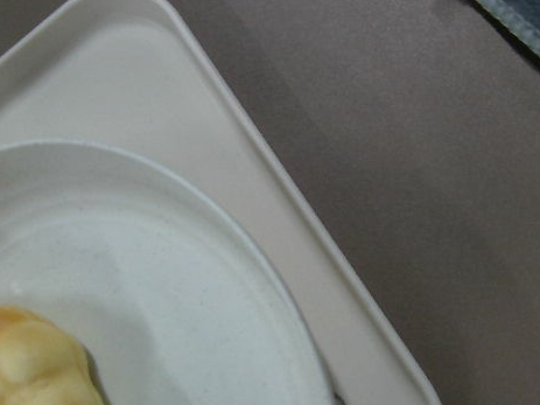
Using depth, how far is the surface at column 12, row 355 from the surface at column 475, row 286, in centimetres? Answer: about 14.8 centimeters
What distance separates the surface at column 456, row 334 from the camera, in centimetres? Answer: about 17.7 centimeters
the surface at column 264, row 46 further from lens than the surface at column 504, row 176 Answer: yes
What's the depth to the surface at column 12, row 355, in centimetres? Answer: about 16.9 centimeters
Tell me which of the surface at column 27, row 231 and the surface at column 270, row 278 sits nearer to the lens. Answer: the surface at column 270, row 278
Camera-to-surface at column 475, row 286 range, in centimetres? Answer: about 17.6 centimeters
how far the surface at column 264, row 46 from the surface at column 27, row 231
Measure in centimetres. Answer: about 11.1 centimeters
